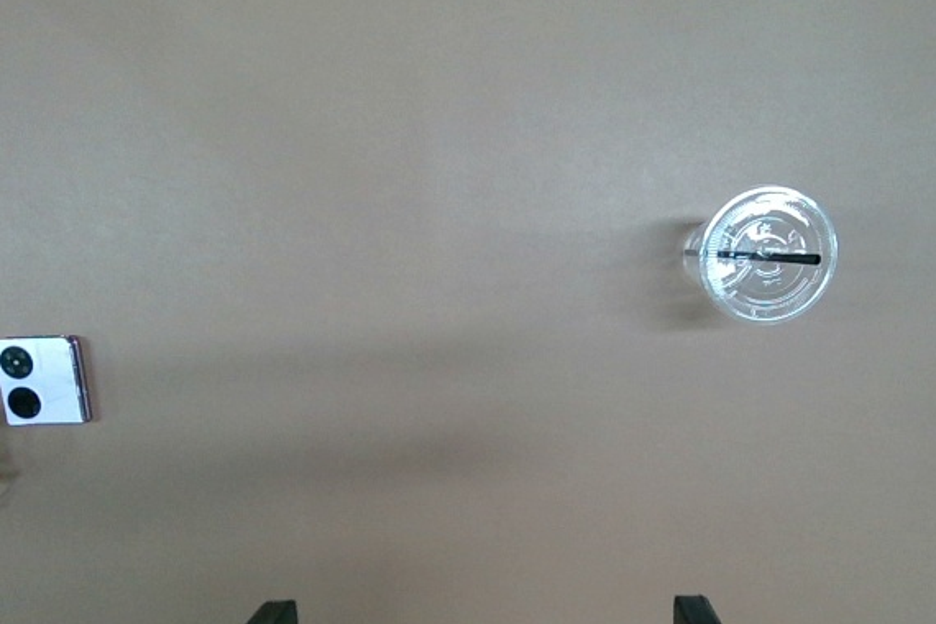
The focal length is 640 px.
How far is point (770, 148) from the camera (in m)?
0.566
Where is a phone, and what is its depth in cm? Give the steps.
Location: (41, 383)
Endpoints: (44, 335), (47, 424)
Size in pixels = sqrt((47 - 44)**2 + (424 - 335)**2) = 89 px
Physical size ~ 8.7 cm
Distance = focal length * physical size / size in pixels = 640 * 8.7 / 89 = 62.6 cm
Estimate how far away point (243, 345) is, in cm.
61.3
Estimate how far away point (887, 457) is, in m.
0.621
